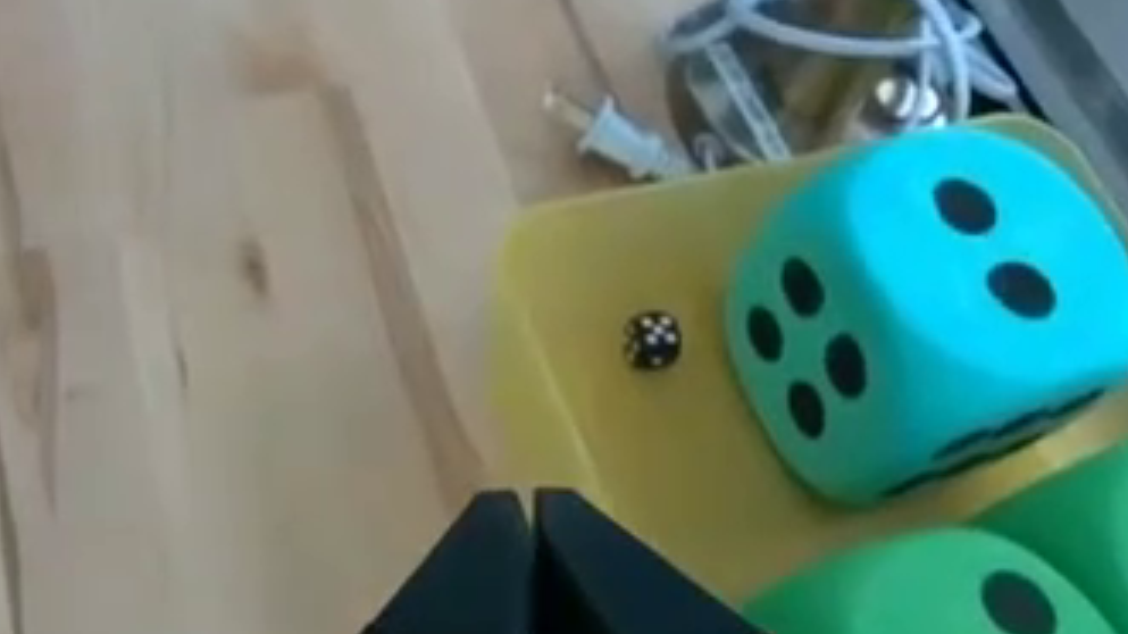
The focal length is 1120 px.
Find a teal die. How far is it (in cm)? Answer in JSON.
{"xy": [935, 311], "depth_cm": 27.6}
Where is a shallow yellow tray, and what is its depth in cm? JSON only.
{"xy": [584, 270], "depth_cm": 31.8}
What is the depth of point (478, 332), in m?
0.350
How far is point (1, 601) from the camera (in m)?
0.292
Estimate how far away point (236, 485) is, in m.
0.316
